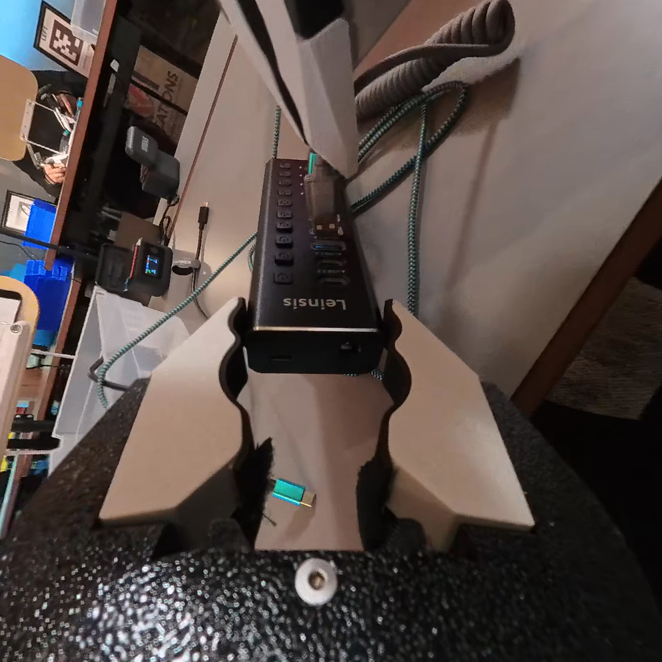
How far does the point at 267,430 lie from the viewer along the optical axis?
0.851 feet

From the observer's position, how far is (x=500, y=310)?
15.2 centimetres

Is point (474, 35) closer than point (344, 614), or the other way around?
point (344, 614)

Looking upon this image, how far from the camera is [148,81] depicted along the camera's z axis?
126.69 inches

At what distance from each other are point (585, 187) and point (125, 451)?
17.2 centimetres

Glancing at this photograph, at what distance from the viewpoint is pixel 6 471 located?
2273 mm

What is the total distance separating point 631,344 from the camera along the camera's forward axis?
698mm

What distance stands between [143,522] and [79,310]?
2.055 meters

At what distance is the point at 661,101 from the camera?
0.127 metres

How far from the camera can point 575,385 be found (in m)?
0.718

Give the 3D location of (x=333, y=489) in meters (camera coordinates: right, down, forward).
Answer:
(0.000, 0.091, 0.199)

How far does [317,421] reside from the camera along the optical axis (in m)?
0.220

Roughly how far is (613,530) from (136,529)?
3.19 inches

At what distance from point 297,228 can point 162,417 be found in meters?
0.109

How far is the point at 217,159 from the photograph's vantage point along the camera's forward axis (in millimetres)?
476

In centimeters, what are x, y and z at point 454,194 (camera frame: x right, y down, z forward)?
(6.1, -6.8, 18.1)

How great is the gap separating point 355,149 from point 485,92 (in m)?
0.090

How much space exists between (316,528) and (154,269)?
45.8cm

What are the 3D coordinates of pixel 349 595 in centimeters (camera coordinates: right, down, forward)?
(0.2, 3.7, 4.8)
